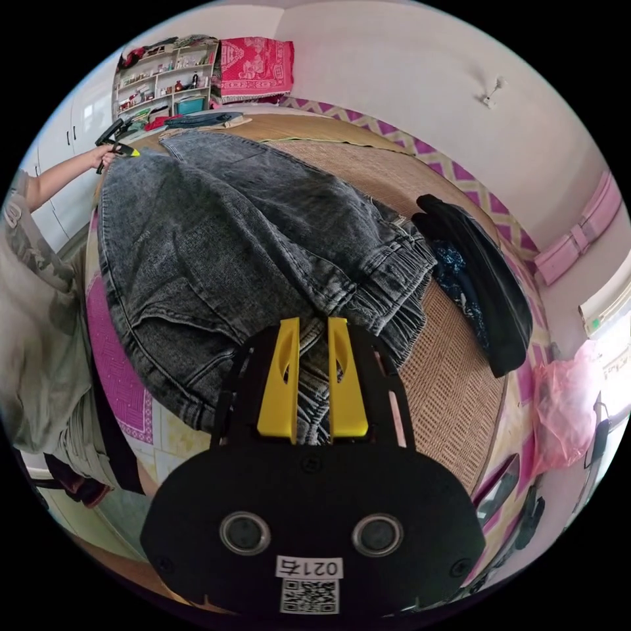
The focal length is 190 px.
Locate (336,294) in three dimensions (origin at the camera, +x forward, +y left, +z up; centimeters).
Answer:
(24.4, -2.6, 4.0)

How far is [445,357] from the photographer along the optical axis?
29.5cm

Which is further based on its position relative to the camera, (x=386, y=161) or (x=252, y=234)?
(x=386, y=161)

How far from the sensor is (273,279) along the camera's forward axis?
24.4cm

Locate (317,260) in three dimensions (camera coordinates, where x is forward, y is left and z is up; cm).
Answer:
(27.1, 0.0, 9.5)

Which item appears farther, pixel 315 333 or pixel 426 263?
pixel 426 263

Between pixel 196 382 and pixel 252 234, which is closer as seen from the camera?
pixel 196 382

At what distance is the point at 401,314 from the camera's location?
273 millimetres

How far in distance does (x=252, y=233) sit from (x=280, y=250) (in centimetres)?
5.9

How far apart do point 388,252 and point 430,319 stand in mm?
149

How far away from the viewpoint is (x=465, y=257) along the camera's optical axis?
0.34 meters

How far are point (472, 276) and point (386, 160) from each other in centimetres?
93.7

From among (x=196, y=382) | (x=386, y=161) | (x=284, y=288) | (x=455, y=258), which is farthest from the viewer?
(x=386, y=161)

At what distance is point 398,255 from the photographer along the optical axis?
12.04 inches

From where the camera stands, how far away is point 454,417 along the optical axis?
248 millimetres

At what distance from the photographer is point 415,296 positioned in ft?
0.98

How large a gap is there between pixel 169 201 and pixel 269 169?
0.30m

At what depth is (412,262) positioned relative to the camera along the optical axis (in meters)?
0.31

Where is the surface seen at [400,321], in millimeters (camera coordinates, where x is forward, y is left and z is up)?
(272, -129, 5)

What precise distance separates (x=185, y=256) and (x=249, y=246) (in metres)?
0.11

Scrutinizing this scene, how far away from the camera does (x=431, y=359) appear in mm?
284

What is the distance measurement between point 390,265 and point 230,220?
0.27 metres

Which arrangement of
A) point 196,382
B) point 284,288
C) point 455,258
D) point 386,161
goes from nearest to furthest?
1. point 196,382
2. point 284,288
3. point 455,258
4. point 386,161
